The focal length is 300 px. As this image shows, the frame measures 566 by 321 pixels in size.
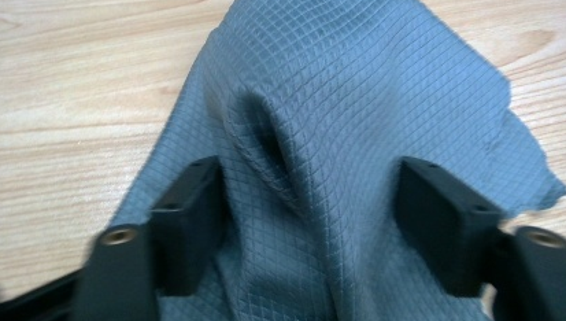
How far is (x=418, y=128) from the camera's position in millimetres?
93

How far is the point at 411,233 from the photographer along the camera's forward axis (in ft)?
0.27

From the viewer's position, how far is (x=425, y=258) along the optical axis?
0.08 meters

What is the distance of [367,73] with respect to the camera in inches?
3.08

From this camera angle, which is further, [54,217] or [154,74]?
[154,74]

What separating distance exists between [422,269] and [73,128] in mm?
140

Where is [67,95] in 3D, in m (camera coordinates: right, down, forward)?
(-0.095, -0.029, 0.129)

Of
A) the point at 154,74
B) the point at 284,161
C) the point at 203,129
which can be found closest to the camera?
the point at 284,161

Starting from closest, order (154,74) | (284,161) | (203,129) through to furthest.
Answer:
(284,161) < (203,129) < (154,74)

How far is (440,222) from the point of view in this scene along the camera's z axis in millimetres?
70

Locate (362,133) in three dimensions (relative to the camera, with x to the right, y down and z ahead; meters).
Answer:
(0.021, -0.007, 0.079)

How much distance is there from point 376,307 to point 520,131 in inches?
3.36

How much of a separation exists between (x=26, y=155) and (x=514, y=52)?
0.724 ft

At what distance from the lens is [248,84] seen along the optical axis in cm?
6.9

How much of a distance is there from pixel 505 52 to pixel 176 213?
0.539 ft

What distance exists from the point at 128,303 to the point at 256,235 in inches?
1.45

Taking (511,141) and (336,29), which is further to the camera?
(511,141)

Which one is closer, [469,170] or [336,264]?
[336,264]

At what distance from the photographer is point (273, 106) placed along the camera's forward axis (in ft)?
0.21

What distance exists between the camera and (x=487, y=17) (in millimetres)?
152

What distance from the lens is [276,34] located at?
0.07 metres

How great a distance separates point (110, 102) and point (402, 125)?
0.390 ft

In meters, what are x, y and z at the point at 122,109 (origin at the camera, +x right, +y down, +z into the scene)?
(-0.069, -0.022, 0.127)
